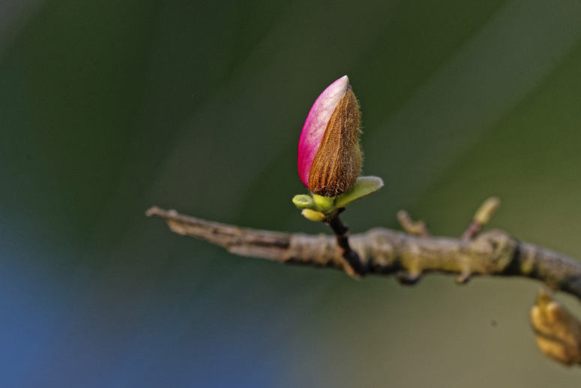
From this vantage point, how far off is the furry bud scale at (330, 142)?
203 millimetres

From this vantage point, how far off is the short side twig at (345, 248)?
232 millimetres

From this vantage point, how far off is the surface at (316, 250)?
257 millimetres

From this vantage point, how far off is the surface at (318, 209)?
217 millimetres

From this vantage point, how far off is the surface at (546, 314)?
250 millimetres

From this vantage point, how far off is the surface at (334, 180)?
208 millimetres

